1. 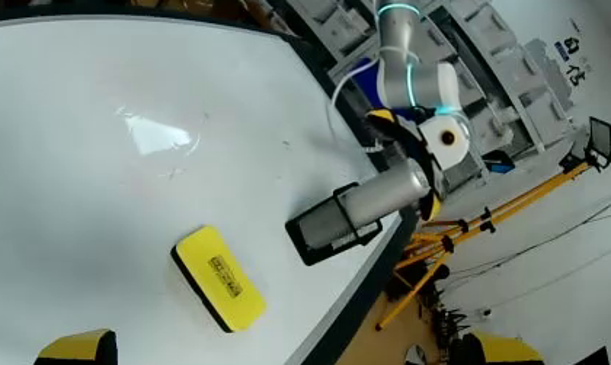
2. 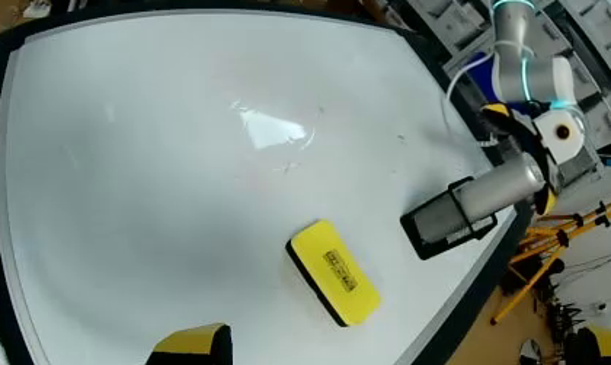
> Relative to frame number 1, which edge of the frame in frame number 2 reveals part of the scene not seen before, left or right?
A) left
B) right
A)
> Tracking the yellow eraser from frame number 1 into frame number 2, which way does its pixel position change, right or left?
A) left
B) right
B)
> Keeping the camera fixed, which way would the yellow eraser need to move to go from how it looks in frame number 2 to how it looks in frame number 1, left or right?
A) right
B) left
B)
